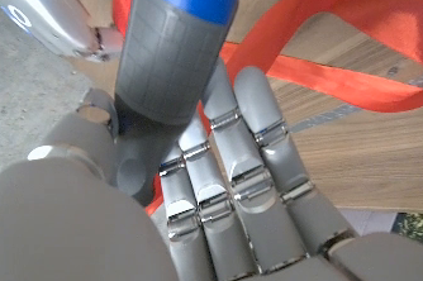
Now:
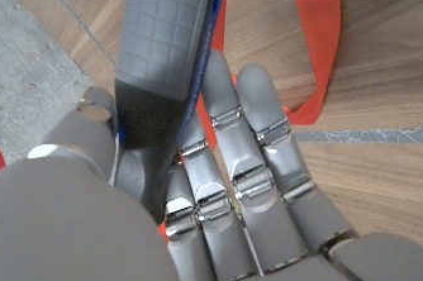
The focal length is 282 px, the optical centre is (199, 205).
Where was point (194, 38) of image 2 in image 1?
moved
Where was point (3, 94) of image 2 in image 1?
hidden
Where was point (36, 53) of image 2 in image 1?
hidden
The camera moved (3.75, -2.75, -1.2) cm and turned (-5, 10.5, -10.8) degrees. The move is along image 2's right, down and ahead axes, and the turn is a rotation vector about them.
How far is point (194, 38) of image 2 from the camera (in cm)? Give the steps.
Same point in image 1: it moved, so can't triangulate
Depth ≈ 8.3 cm
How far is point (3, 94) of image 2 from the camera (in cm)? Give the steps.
Same point in image 1: hidden, so can't triangulate
Depth ≈ 68.1 cm
